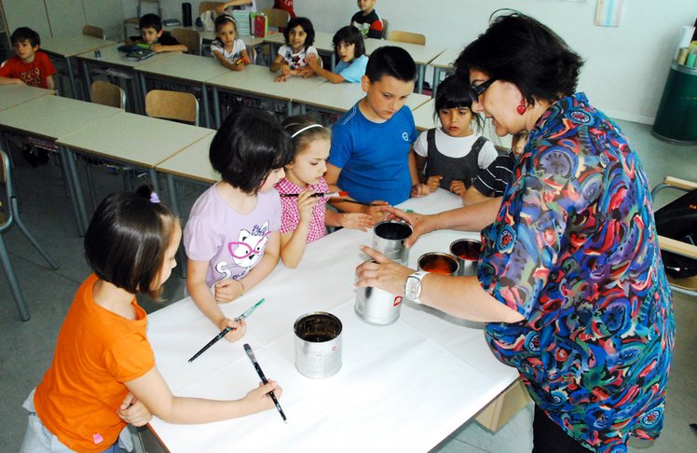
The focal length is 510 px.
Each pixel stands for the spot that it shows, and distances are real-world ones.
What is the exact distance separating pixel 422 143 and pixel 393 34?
3.43 m

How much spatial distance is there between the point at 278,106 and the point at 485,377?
2965 mm

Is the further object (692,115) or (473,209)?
(692,115)

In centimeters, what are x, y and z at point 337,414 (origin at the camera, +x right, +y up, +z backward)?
(-2, -40, -110)

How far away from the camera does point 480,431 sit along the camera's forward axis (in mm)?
2055

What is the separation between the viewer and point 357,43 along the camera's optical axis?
4.15 m

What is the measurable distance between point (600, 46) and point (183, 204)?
4.40 meters

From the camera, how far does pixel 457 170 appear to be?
2.25 metres

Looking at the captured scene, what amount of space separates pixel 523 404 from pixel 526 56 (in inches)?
51.5

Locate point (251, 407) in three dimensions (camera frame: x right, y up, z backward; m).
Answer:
(-0.20, -0.38, -1.08)

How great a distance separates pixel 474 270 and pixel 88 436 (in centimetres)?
104

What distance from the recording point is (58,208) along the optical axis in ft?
11.8

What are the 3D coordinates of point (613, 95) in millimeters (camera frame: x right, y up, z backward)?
(2762, 1364, -5359)

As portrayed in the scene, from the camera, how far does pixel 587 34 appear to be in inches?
208

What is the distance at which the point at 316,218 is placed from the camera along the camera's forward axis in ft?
6.19

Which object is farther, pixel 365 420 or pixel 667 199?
pixel 667 199

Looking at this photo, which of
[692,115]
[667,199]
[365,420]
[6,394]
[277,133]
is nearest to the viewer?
[365,420]

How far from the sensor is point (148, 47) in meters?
4.59

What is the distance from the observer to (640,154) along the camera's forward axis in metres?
4.67

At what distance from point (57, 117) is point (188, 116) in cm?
79

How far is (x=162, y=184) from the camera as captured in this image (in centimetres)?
409

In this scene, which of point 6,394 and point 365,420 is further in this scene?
point 6,394

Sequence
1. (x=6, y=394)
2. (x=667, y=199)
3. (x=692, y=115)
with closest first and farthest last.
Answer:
1. (x=6, y=394)
2. (x=667, y=199)
3. (x=692, y=115)
